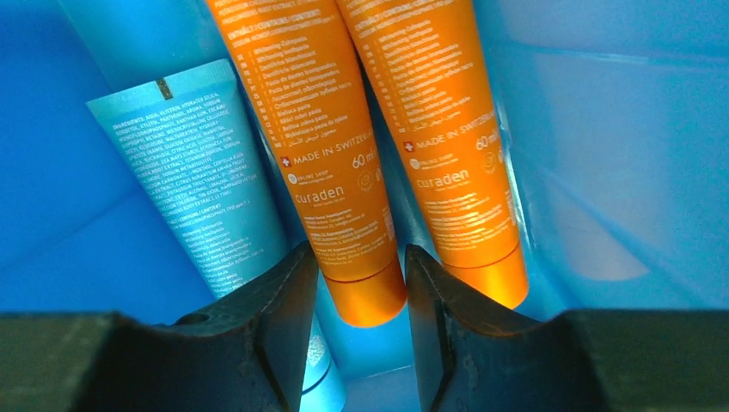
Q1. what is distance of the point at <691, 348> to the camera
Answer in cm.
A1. 3.2cm.

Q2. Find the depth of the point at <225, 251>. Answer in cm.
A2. 13.2cm.

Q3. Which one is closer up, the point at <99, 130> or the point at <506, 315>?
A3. The point at <506, 315>.

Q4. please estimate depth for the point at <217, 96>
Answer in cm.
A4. 12.3cm.

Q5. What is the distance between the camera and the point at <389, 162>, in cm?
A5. 13.9cm.

